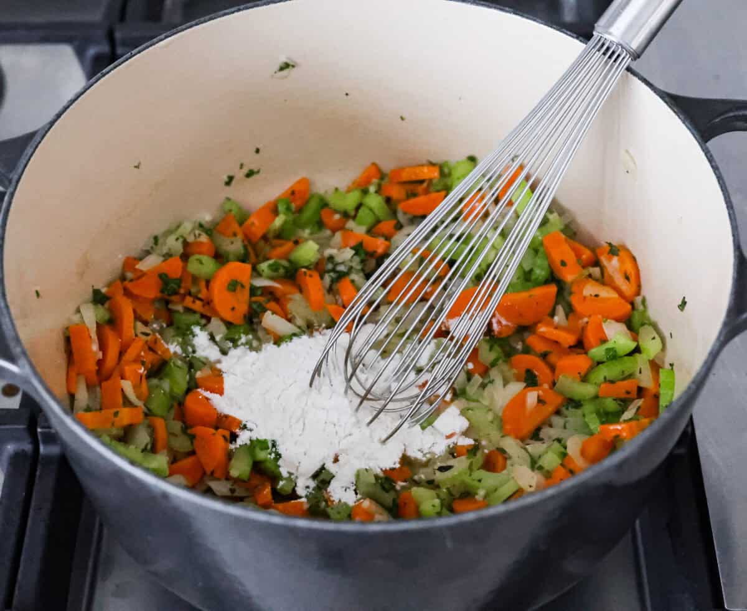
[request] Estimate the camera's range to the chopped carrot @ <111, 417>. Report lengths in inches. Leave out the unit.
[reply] 16.5
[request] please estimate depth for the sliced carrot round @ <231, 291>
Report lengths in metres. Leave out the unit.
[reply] 0.464
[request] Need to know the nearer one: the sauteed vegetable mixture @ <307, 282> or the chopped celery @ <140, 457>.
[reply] chopped celery
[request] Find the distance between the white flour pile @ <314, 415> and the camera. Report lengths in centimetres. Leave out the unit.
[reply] 42.4
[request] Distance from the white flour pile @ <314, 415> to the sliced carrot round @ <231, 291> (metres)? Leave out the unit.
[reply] 0.066
